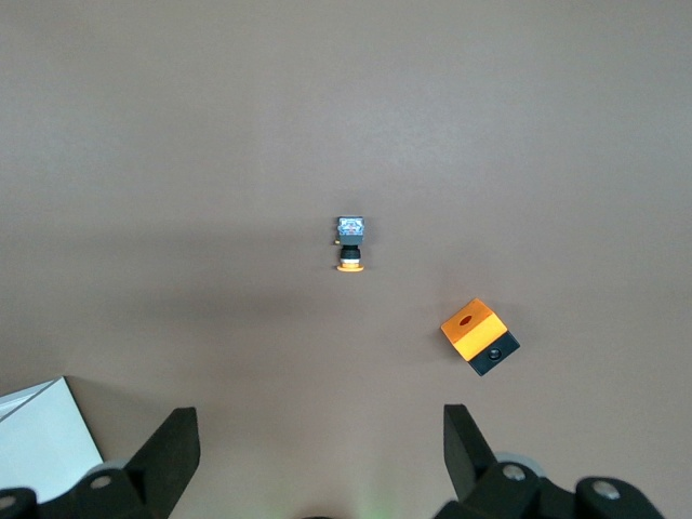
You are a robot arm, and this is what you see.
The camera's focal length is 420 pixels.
**Question:** What's the z-distance of the point at (487,222) from the camera? Give it in inches.
**Answer:** It's roughly 24.1 in from the lens.

**Question:** In three-dimensional space, how far apart are the point at (21,102) and the point at (634,343)? Give it in inches.
**Answer:** Best guess: 38.0 in.

**Question:** What is the distance between the camera and the point at (21,102)? Give it in inches.
**Answer:** It's roughly 22.2 in from the lens.

**Question:** quick check: the point at (184,466) or the point at (281,217) closer to cam?
**Answer:** The point at (184,466), by the look of it.

**Question:** Any idea how far the point at (184,466) is from the point at (487,222)? Give it in inches.
**Answer:** 21.7 in

